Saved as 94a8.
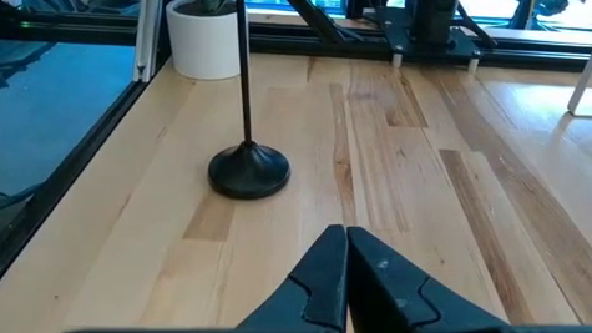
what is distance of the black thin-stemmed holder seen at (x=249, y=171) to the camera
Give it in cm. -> 32.7 cm.
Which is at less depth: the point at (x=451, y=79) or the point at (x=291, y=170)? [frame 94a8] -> The point at (x=291, y=170).
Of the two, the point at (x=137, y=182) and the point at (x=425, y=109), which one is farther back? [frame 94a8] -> The point at (x=425, y=109).
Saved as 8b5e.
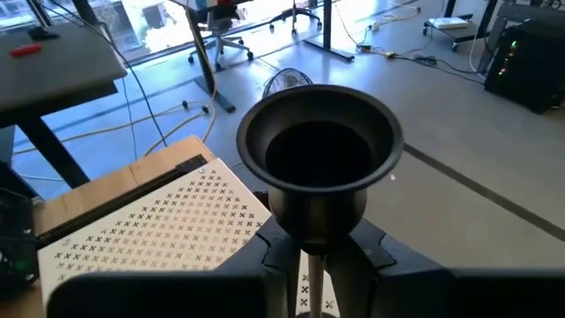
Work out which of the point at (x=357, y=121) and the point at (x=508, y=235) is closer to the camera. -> The point at (x=357, y=121).
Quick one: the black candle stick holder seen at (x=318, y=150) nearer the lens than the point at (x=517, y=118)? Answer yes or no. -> Yes.
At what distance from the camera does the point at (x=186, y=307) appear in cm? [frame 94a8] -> 24.3 cm.
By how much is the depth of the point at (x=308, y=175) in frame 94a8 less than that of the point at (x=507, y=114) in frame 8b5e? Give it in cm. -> 167.9 cm.
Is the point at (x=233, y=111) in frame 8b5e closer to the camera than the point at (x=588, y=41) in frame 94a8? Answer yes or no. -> No.
